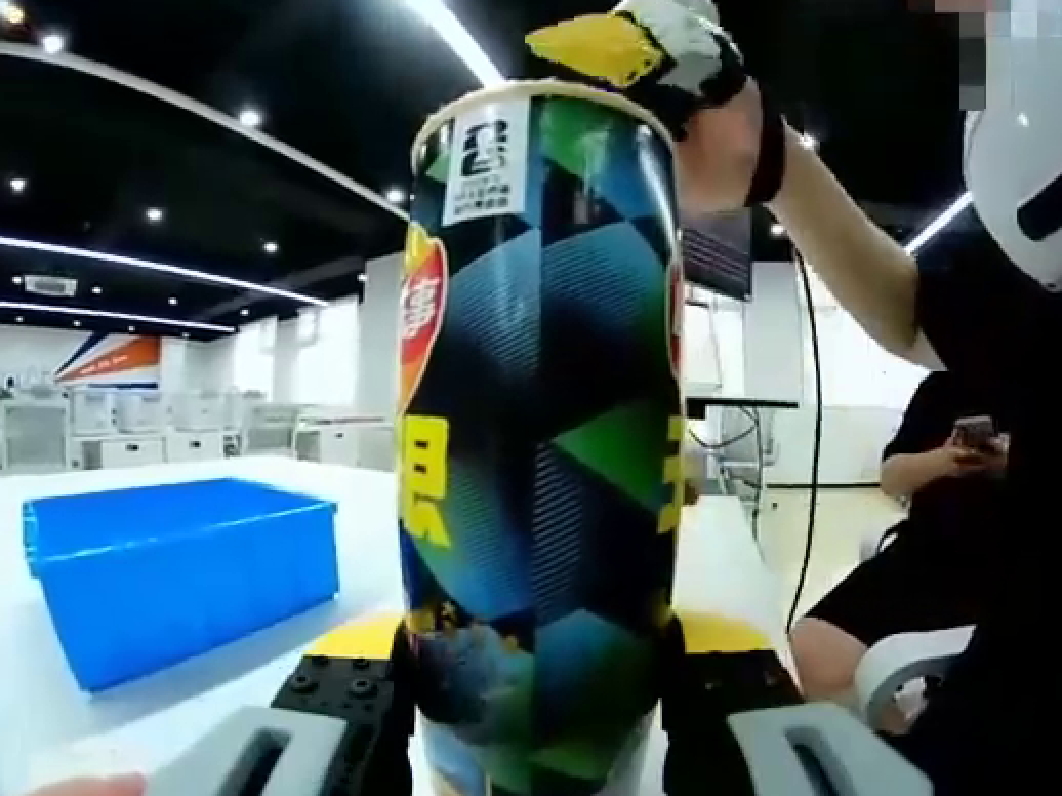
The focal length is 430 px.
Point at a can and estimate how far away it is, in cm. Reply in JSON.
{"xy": [540, 470], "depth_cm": 7.0}
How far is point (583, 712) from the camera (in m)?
0.07
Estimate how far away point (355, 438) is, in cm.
301.5
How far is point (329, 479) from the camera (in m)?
0.78
